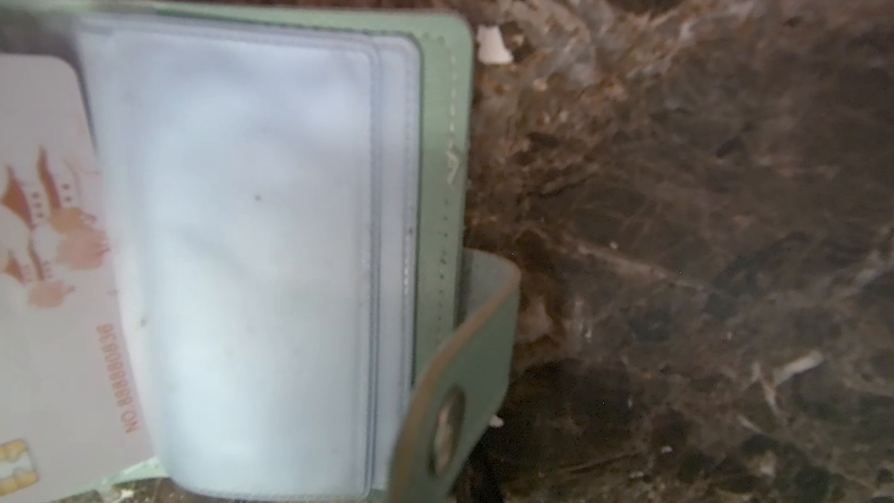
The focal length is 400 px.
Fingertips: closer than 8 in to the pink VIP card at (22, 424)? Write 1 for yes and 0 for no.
1
